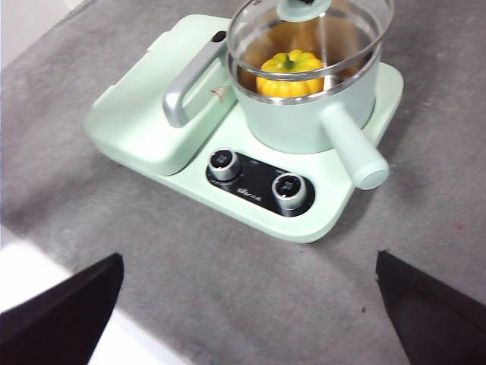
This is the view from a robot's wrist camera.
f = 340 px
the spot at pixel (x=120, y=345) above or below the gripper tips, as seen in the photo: below
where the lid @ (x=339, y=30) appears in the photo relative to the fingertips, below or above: above
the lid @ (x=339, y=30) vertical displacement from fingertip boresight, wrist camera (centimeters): up by 8.9
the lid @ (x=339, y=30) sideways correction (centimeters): right by 9.6
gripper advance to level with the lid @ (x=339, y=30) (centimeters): 29.5
